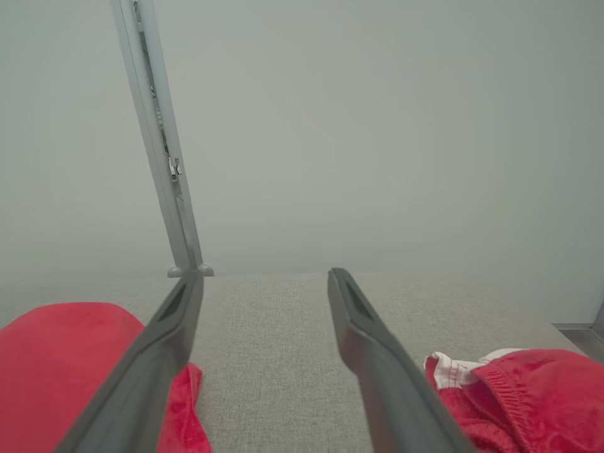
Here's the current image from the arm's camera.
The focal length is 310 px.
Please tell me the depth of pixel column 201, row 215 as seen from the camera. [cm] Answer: Approximately 70.5 centimetres.
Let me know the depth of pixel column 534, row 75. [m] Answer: Maybe 0.606 metres.
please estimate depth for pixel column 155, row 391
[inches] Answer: It's 2.4 inches away.
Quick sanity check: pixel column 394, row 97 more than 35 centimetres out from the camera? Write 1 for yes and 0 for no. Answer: 1
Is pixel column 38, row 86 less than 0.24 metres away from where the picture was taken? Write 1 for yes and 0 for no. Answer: 0
